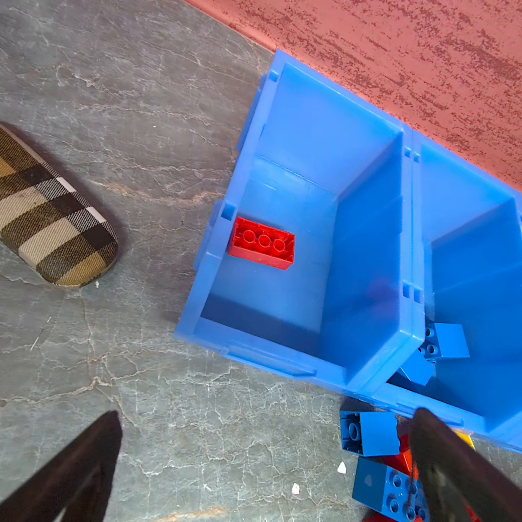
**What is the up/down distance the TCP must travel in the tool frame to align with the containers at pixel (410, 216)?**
Approximately 4mm up.

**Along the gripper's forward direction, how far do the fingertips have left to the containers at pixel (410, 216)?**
177mm.

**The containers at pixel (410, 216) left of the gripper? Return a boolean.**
False

